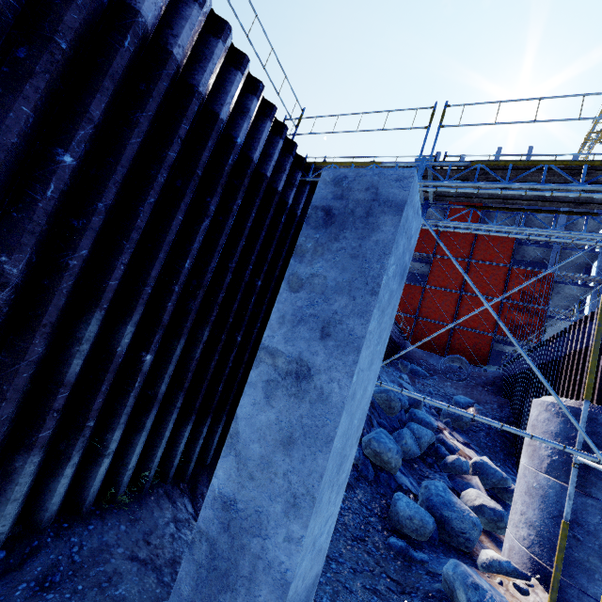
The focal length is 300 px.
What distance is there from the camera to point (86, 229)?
361 centimetres

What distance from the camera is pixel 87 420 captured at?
4105mm

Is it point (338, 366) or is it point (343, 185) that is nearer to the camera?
point (338, 366)

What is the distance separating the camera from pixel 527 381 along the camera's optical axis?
628 inches

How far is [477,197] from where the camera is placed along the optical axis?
260 inches

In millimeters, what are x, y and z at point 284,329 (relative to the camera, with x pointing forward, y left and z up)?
(1801, 98, -172)

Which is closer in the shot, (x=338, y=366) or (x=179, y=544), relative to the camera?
(x=338, y=366)

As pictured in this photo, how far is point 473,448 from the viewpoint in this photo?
551 inches

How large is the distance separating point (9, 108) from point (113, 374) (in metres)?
3.21

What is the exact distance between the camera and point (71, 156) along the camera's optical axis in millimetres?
3322

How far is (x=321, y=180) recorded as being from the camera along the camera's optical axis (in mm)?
2016

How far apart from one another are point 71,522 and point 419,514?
633 cm

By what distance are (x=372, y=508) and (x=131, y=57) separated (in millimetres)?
9195

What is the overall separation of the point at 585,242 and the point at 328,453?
7050mm

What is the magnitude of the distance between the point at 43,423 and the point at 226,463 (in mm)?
3393

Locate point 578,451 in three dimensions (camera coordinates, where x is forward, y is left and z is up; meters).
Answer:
(3.88, -3.58, -1.94)

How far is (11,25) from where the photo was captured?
284 cm

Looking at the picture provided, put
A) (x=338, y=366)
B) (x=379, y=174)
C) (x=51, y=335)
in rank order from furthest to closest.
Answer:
(x=51, y=335) > (x=379, y=174) > (x=338, y=366)

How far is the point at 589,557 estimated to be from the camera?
16.9ft

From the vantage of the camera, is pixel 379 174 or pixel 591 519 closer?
pixel 379 174

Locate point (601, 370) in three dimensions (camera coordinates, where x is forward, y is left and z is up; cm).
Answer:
(847, -846, -195)

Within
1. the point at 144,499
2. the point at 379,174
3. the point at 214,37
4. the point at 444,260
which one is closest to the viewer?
the point at 379,174

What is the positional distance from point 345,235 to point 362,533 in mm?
6705
